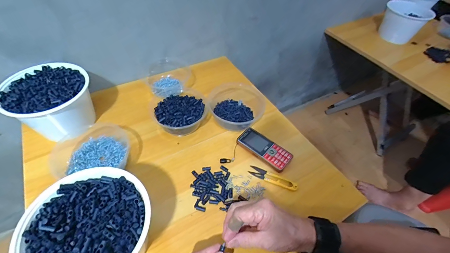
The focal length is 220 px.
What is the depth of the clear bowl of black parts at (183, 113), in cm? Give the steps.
Edge pixels: (149, 110), (208, 110)
Actual span across the line of sight ≈ 14.6 cm
Span in pixels = 208 − 149 = 59 px
Depth = focal length × actual span / span in pixels = 220 × 14.6 / 59 = 54.4 cm
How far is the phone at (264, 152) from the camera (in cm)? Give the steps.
Edge pixels: (242, 132), (287, 164)
Actual span across the line of sight ≈ 12.8 cm
Span in pixels = √((287 − 242)² + (164 − 132)²) = 55 px
Depth = focal length × actual span / span in pixels = 220 × 12.8 / 55 = 51.2 cm
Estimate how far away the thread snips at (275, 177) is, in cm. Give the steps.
Edge pixels: (248, 170), (296, 190)
Actual span across the line of sight ≈ 11.1 cm
Span in pixels = √((296 − 248)² + (190 − 170)²) = 52 px
Depth = focal length × actual span / span in pixels = 220 × 11.1 / 52 = 47.0 cm
